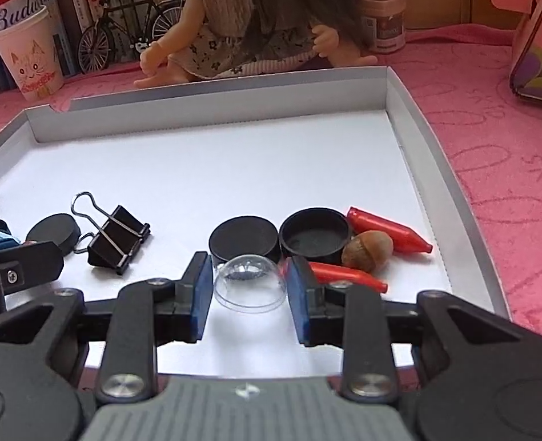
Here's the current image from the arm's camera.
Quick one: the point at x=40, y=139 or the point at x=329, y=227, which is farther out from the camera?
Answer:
point at x=40, y=139
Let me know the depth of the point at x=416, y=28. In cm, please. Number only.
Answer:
41.3
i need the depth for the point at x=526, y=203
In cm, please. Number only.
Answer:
20.6
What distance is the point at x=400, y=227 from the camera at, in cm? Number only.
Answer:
19.0
